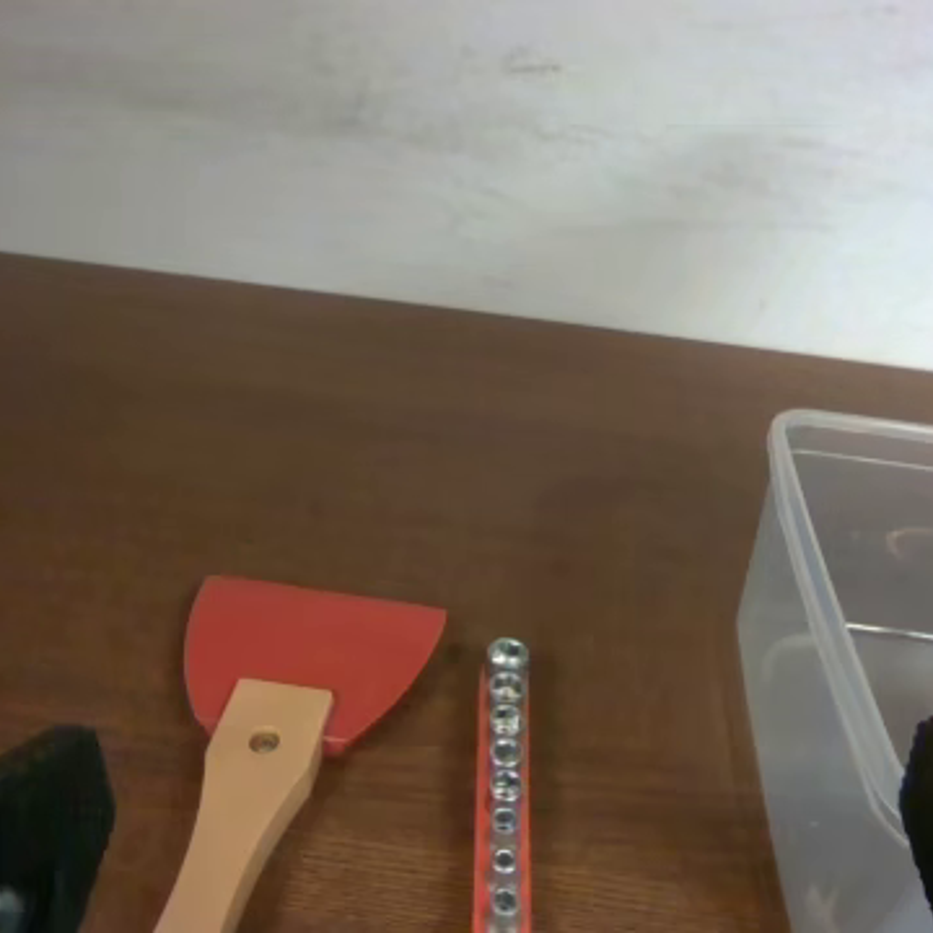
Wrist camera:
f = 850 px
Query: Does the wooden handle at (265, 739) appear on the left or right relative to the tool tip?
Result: Should be left.
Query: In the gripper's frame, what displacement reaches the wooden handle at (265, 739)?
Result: It's 8.0 cm left, 12.9 cm down and 13.7 cm forward.
